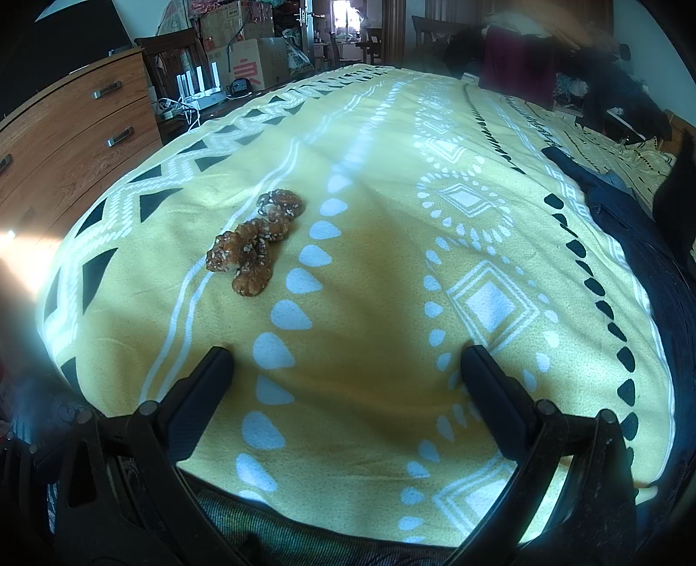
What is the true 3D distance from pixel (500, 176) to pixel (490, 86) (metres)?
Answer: Roughly 1.425 m in a straight line.
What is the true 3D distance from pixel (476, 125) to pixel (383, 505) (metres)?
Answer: Roughly 0.670 m in a straight line.
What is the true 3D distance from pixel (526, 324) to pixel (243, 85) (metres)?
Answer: Roughly 1.555 m in a straight line.
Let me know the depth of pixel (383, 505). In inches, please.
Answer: Approximately 3.3 in.
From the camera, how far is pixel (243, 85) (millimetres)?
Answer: It's 1083 mm away.
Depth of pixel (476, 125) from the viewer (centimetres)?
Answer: 49.0 cm from the camera.
